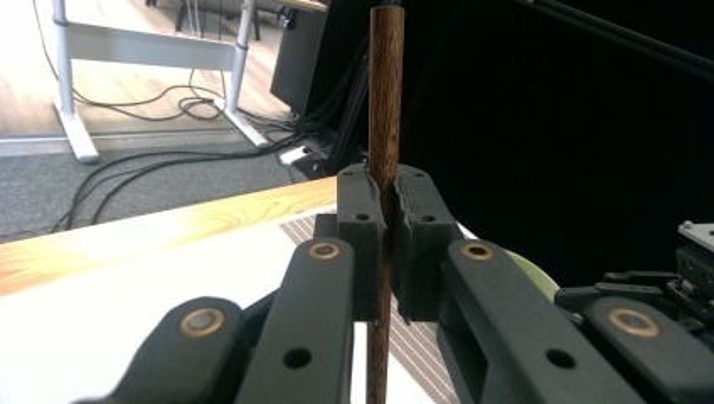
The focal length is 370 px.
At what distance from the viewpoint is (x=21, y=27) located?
2.045 m

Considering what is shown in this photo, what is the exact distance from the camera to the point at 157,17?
2.920 m

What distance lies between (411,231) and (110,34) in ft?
6.154

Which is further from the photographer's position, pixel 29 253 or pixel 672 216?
pixel 672 216

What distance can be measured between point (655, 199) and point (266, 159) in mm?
1542

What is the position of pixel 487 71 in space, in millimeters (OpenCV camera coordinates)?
(487, -476, 1333)

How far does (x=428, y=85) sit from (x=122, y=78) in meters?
1.679

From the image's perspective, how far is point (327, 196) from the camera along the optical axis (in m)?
0.582

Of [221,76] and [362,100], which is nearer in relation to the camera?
[362,100]

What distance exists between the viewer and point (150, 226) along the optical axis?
1.359 feet

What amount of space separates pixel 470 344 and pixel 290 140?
6.695 ft

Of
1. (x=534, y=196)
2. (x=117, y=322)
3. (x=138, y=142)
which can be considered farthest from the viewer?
(x=138, y=142)

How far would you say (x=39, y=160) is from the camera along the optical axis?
1305 millimetres

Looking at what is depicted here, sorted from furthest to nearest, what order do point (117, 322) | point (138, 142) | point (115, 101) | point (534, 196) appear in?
point (115, 101)
point (138, 142)
point (534, 196)
point (117, 322)

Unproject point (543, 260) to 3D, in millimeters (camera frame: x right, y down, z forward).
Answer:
(671, 211, 1293)

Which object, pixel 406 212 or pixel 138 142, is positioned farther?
pixel 138 142

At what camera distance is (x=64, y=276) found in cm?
33.1

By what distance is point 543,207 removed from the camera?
1268mm

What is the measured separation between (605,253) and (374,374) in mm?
1293

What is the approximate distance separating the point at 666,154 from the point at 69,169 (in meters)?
1.936

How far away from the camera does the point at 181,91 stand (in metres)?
2.108

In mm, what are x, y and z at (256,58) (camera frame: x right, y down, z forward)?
(-832, -1212, 3079)

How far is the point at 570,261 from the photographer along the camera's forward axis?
1228mm
